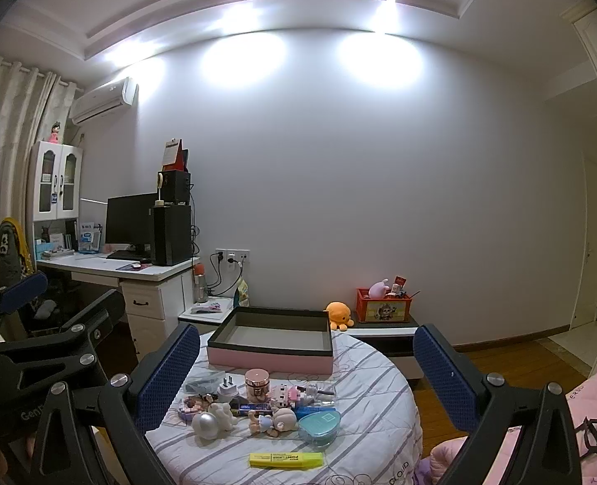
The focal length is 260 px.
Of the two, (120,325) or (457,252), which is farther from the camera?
(120,325)

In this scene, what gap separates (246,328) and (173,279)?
33.66 inches

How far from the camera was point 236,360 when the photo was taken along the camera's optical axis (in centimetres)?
50.3

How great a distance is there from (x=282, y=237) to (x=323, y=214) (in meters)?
0.305

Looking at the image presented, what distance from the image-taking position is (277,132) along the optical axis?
5.248 feet

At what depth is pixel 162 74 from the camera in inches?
63.43

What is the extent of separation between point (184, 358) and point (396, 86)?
6.519ft

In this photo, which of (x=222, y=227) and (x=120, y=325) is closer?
(x=222, y=227)

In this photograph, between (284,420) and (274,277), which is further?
(274,277)

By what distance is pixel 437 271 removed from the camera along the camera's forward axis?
1.614m

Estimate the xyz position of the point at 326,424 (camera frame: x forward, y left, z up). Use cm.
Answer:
(31.0, -4.0, -27.1)

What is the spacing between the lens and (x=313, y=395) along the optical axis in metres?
0.407

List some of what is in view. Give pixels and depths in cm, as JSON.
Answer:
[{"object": "silvery ball", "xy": [204, 424], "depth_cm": 28.4}, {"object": "rose-gold jar", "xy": [257, 382], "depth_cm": 39.5}, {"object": "yellow highlighter", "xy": [286, 459], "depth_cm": 25.1}, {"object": "teal lidded case", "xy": [320, 423], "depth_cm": 31.2}, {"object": "white plug adapter", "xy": [228, 388], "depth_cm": 36.2}, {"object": "round table", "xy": [376, 388], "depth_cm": 42.6}]

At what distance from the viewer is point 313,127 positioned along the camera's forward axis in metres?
1.582

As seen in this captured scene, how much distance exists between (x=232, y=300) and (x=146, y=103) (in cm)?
178.0

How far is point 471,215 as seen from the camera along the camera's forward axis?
155.8 centimetres

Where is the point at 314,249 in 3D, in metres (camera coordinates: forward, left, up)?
(1.657, -0.104, -0.048)

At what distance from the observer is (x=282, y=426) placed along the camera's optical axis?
1.017 feet
